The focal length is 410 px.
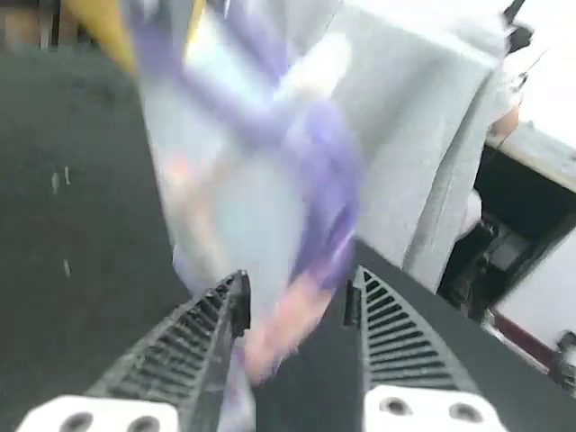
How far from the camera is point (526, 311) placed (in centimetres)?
157.4

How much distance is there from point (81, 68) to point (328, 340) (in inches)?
21.52

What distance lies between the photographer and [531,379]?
0.40m

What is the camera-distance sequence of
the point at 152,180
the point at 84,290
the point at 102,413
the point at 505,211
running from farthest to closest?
the point at 505,211 > the point at 152,180 > the point at 84,290 > the point at 102,413

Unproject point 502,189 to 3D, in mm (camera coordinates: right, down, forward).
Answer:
(695, -70, 1292)

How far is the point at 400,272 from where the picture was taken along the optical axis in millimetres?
471

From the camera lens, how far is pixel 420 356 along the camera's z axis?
0.300ft

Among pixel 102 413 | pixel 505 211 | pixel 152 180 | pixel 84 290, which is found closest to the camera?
pixel 102 413

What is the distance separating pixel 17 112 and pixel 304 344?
0.43 m

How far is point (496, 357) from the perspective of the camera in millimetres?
411

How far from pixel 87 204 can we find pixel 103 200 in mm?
16

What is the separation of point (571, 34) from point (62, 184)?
1708 millimetres

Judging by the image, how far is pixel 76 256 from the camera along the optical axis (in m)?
0.35

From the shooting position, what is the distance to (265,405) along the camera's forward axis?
29.7 cm

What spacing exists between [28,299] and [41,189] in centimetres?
13.5

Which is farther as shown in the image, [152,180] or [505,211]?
[505,211]

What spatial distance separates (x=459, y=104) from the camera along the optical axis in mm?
528

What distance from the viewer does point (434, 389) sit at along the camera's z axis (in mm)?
83

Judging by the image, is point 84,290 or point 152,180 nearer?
point 84,290

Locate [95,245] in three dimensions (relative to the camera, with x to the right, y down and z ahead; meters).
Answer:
(-0.165, 0.030, 0.363)

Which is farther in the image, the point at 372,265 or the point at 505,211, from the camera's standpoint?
the point at 505,211

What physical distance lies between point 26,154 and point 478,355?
0.51 m

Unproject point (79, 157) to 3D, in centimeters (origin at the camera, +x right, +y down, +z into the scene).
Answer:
(-22.5, -6.1, 45.5)
